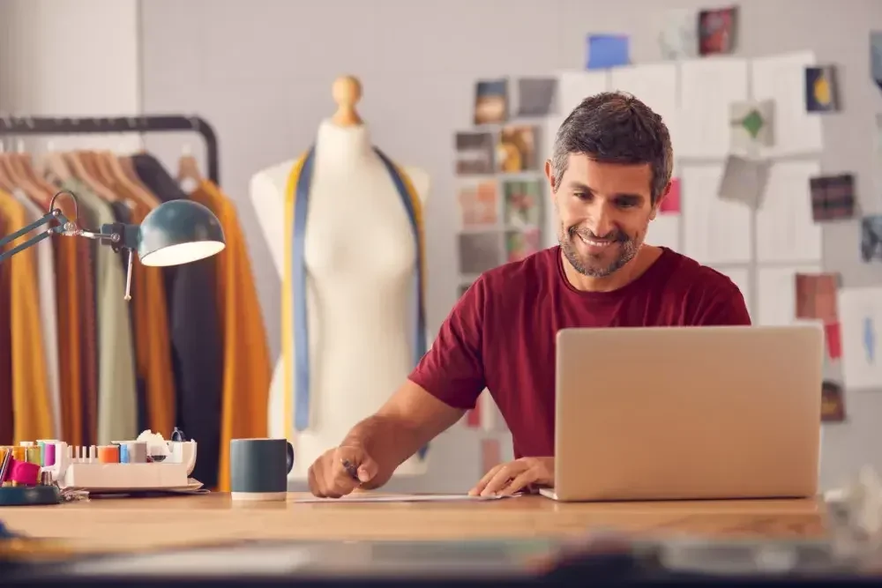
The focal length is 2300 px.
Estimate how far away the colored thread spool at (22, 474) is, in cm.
301.2
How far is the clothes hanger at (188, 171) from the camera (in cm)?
652.7
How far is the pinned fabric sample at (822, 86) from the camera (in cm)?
653.1
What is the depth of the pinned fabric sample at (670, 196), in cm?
667.2
